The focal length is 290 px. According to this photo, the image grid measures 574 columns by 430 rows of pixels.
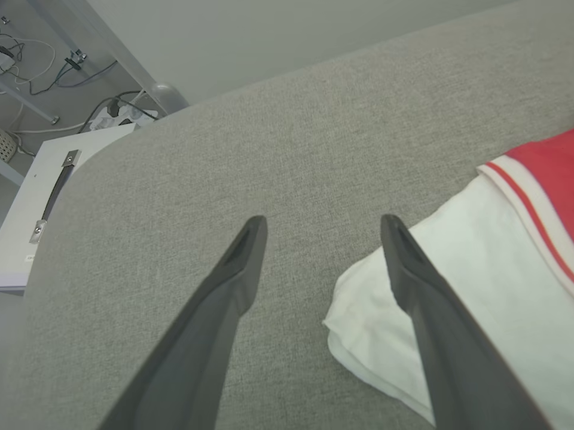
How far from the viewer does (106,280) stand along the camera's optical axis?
21.5 centimetres

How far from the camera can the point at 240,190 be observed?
20.5 cm

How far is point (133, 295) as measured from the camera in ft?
0.656

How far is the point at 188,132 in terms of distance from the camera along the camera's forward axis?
0.262 meters

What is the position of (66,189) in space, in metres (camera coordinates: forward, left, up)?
(0.303, 0.221, 0.026)

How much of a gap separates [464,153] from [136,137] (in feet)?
0.960

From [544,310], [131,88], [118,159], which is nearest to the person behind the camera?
[544,310]

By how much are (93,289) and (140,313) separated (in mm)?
51

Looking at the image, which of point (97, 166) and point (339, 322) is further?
point (97, 166)

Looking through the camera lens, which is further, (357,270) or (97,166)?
(97,166)

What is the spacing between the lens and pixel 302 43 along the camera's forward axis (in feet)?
1.471

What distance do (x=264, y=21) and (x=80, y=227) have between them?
1.201ft

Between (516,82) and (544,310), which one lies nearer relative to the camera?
(544,310)

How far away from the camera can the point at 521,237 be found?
0.135 metres

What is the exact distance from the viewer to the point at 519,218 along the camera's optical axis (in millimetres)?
138

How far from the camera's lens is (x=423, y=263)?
78mm

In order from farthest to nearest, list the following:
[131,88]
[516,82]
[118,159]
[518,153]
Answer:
[131,88] → [118,159] → [516,82] → [518,153]

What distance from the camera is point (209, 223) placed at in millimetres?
202

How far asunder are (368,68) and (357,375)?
21.7 cm

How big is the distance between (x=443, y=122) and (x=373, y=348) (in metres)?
0.143

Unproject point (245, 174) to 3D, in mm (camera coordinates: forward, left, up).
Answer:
(211, 30, 30)

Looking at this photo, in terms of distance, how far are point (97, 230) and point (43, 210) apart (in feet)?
1.502

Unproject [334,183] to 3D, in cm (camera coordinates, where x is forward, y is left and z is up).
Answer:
(18.2, -3.0, 2.1)
